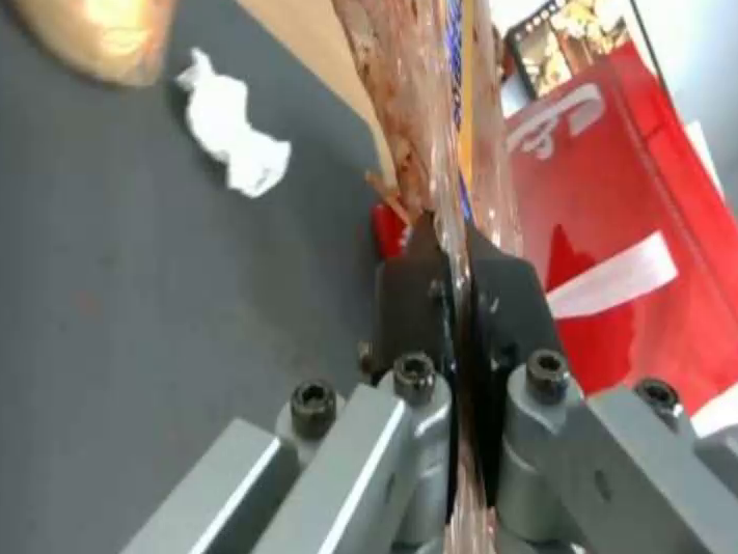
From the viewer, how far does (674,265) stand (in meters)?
0.30

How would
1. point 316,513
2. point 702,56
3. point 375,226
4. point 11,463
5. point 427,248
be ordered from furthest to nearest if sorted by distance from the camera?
point 702,56 → point 375,226 → point 11,463 → point 427,248 → point 316,513

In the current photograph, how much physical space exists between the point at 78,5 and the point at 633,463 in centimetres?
29.6

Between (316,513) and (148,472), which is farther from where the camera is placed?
(148,472)

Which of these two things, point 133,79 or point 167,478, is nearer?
point 167,478

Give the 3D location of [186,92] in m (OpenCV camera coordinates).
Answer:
(-0.126, -0.096, 0.350)

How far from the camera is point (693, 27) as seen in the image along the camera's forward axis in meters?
3.93

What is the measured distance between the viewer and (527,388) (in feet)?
0.30

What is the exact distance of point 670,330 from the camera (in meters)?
0.31

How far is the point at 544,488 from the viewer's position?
3.62 inches

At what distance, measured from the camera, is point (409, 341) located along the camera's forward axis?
102mm

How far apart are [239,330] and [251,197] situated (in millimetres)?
90

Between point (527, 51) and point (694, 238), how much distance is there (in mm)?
1342

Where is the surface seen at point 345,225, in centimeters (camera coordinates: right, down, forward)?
(-2.3, -3.8, 48.6)

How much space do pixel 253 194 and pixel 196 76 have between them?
72 millimetres

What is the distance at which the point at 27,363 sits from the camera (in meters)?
0.21

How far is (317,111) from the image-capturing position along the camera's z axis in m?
0.52

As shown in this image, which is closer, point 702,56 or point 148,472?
point 148,472

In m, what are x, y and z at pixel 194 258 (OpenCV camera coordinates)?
(-0.106, -0.009, 0.313)

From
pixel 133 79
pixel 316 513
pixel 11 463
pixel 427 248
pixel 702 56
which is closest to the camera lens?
pixel 316 513

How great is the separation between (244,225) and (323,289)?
0.08 meters

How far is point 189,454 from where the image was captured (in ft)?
0.84

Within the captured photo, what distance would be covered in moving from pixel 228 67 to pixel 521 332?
1.194 ft
